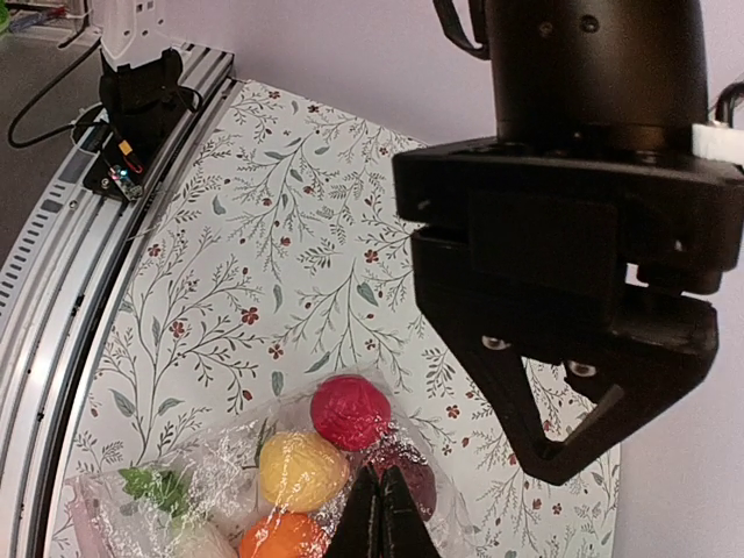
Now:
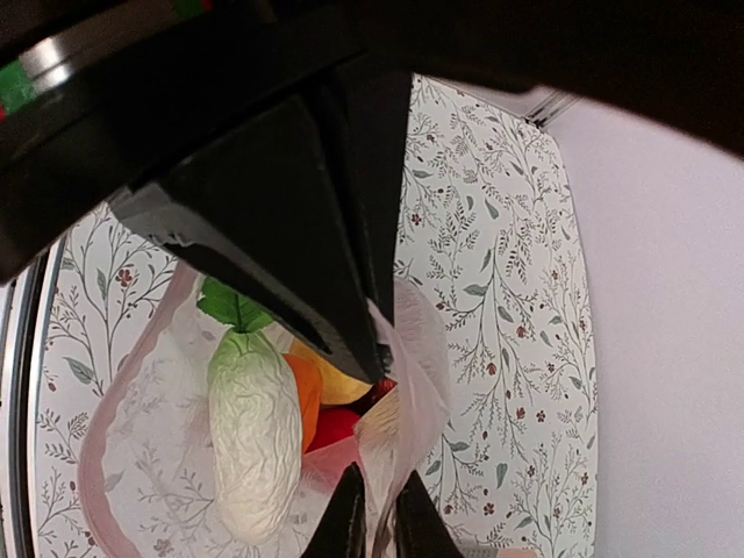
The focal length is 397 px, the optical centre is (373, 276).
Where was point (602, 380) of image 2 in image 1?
[625, 480]
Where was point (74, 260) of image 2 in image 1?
[134, 305]
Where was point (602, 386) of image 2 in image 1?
[624, 486]
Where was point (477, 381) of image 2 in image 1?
[496, 470]
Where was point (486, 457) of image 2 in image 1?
[496, 543]
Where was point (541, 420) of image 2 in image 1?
[556, 512]
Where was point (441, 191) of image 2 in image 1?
hidden
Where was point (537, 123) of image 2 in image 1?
hidden
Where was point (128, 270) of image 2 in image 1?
[182, 323]
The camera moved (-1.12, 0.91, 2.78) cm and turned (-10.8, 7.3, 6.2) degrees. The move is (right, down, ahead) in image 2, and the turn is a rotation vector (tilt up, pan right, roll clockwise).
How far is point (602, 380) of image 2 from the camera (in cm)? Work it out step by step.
Match in image 1: (625, 480)
Lens distortion: too large to triangulate
Depth ≈ 54.1 cm
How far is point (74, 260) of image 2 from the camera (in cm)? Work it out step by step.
Match in image 1: (134, 305)
Lens distortion: too large to triangulate
Depth ≈ 29.3 cm
